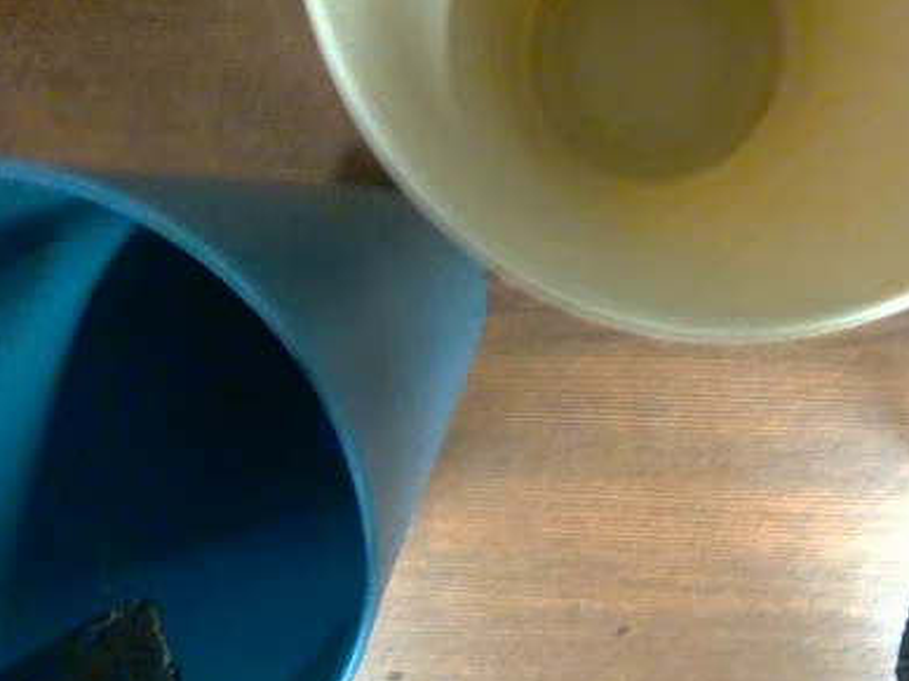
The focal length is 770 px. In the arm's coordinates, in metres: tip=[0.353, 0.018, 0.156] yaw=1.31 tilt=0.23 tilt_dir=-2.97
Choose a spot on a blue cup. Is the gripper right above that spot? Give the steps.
Blue cup: at (3, 423)
Where the gripper would land: (591, 345)
Gap right in the image: about -0.104 m
Gap up in the image: about 0.010 m (measured parallel to the ground, though from here the point appears below the landing spot)
Image right, in the arm's axes = (cos(yaw), sin(yaw)) = (cos(1.31), sin(1.31)) = (0.258, 0.966)
Image up, in the arm's axes = (-sin(yaw), cos(yaw)) = (-0.966, 0.258)
Move = gap right * image right + gap up * image up = -0.104 * (0.258, 0.966) + 0.010 * (-0.966, 0.258) = (-0.036, -0.098) m
Goal = tip + move = (0.353, 0.018) + (-0.036, -0.098) = (0.317, -0.080) m
Length of the move = sqrt((-0.036)^2 + (-0.098)^2) = 0.104 m
Lined up (within 0.02 m)? 0.104 >= 0.02, so no
